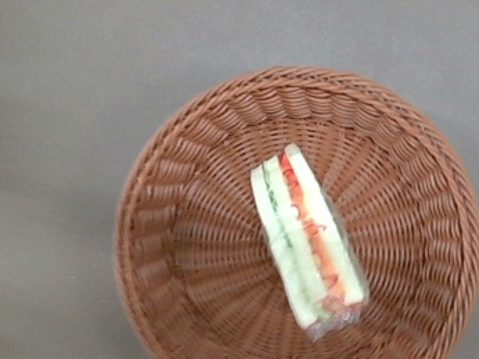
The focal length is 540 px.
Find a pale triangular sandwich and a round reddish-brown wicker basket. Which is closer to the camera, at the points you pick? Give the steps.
Pale triangular sandwich: pixel (305, 239), depth ≈ 38.5 cm
Round reddish-brown wicker basket: pixel (180, 307), depth ≈ 47.1 cm
Depths: 38.5 < 47.1
Closer to the camera: pale triangular sandwich
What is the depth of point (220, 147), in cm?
45.7
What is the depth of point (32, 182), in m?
0.48
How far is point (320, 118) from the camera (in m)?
0.45
